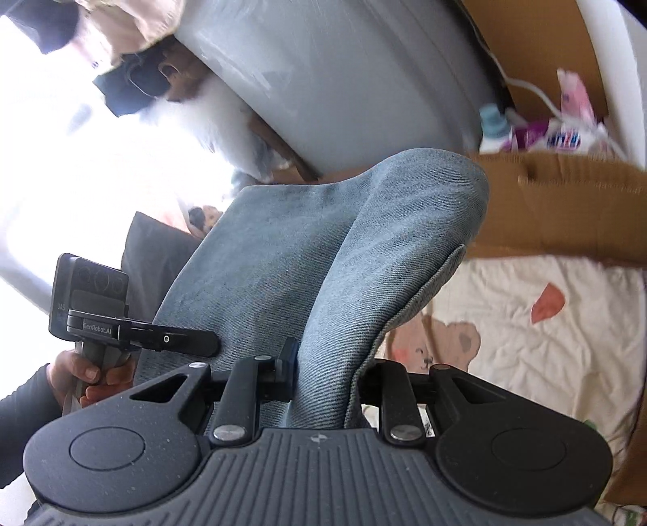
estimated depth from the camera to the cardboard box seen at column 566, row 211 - 12.6 inches
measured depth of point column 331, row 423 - 3.2 inches
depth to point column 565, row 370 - 12.9 inches
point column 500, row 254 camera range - 20.7 inches
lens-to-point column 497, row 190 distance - 16.5 inches
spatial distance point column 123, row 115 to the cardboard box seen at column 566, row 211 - 44.7 inches
